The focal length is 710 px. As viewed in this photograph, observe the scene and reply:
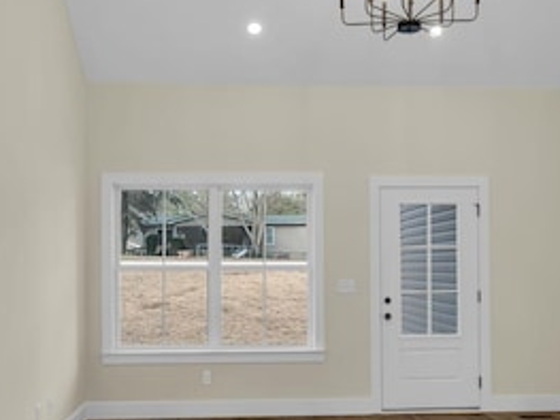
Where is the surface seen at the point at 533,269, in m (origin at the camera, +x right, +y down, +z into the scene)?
(2.32, 0.55, 6.50)

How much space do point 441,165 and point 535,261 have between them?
4.04 ft

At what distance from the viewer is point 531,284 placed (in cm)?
648

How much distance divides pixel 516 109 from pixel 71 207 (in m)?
4.06

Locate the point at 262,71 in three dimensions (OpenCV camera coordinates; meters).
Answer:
(-0.15, -1.21, 6.36)

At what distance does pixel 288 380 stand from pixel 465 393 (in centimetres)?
162

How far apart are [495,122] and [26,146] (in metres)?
4.15

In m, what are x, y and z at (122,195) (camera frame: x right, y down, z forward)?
(-1.43, -0.13, 6.48)

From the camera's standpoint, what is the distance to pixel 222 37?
6050mm

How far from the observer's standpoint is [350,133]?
651 centimetres

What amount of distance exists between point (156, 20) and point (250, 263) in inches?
87.8

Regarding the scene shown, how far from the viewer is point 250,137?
21.2 feet

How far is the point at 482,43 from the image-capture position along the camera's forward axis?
619 cm

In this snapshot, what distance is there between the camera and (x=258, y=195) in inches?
257

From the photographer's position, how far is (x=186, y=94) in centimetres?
646

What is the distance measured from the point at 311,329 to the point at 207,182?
5.36 ft

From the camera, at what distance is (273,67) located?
6.33 m

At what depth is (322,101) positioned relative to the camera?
6.51m
